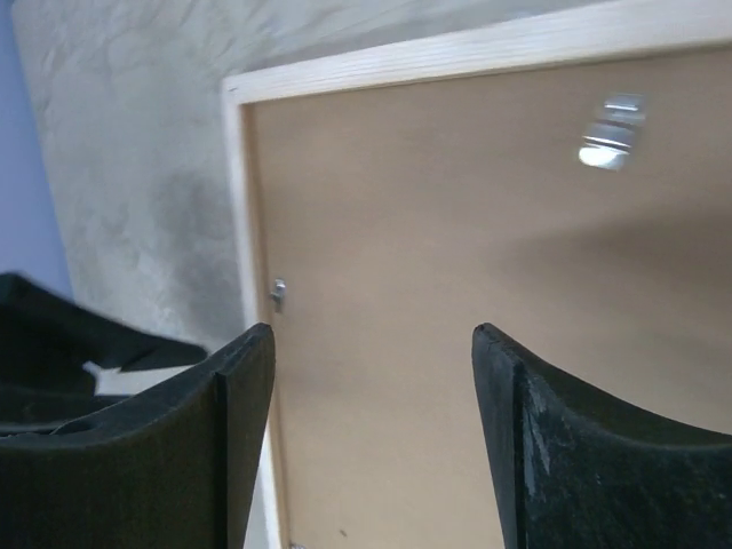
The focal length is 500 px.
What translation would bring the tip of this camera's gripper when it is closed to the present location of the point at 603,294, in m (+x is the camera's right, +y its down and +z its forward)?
(0.080, -0.011, 0.020)

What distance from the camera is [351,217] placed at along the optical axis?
0.244 metres

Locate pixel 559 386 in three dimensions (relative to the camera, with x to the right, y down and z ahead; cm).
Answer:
(3.7, 2.1, 9.4)

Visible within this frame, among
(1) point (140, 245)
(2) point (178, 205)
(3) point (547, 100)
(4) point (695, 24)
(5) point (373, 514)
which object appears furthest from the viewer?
(1) point (140, 245)

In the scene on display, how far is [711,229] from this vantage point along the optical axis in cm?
14.5

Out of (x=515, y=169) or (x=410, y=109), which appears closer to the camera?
(x=515, y=169)

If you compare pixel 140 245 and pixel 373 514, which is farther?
pixel 140 245

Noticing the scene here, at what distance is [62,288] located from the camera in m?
0.620

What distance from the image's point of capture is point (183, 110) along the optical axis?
347mm

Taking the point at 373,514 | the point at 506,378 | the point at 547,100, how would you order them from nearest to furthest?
the point at 506,378 < the point at 547,100 < the point at 373,514

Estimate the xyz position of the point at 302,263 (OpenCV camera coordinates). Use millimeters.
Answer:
(-35, -6, 279)

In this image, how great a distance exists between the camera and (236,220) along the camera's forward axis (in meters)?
0.330

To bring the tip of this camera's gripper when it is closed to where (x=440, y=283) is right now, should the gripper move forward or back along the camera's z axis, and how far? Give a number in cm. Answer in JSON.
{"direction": "forward", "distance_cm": 6.7}

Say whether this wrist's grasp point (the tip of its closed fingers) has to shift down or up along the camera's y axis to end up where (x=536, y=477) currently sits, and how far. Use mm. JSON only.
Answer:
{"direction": "down", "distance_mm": 19}

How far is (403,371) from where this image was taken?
24.3 cm

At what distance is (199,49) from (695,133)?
0.939ft

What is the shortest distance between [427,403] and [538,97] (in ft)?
0.468

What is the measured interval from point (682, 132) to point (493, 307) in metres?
0.089

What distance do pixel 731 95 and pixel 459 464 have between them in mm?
181

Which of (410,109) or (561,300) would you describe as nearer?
(561,300)

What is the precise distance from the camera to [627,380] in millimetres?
170

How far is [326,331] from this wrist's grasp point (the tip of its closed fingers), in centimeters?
13.1

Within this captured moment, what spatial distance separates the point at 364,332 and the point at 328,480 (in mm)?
112

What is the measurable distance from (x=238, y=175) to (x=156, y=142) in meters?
0.132

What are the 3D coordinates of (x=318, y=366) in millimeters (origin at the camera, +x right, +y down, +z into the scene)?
(-27, 53, 288)

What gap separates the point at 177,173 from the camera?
0.370m

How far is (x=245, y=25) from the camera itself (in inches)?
11.11
